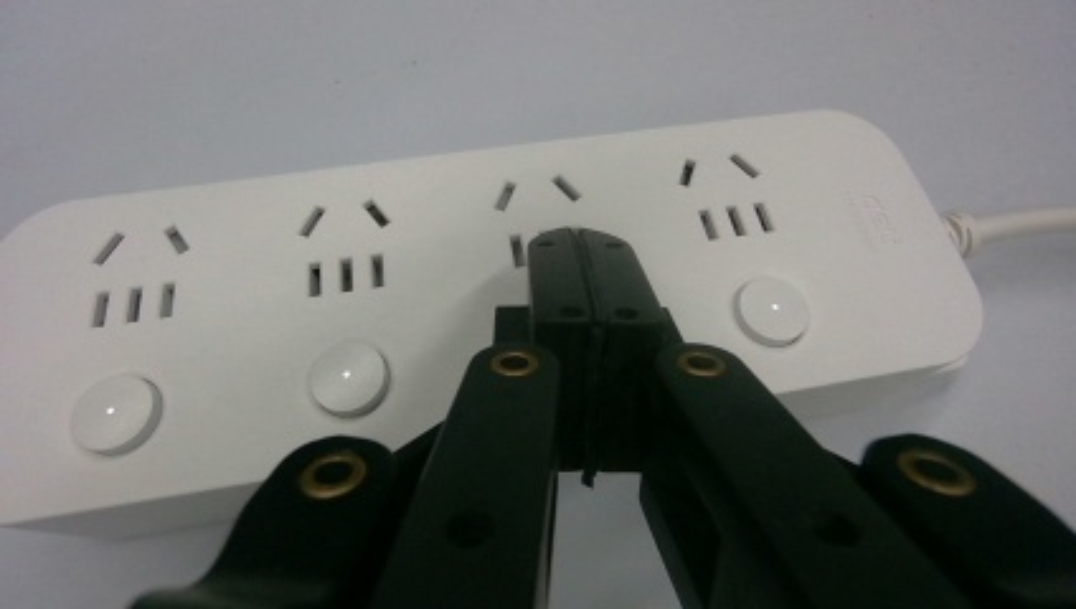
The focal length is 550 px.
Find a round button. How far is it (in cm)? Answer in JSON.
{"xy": [118, 409], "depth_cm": 9.9}
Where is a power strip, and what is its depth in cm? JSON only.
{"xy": [244, 318], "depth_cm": 10.9}
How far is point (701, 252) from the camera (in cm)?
11.9
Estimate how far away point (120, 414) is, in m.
0.098
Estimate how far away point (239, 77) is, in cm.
18.0
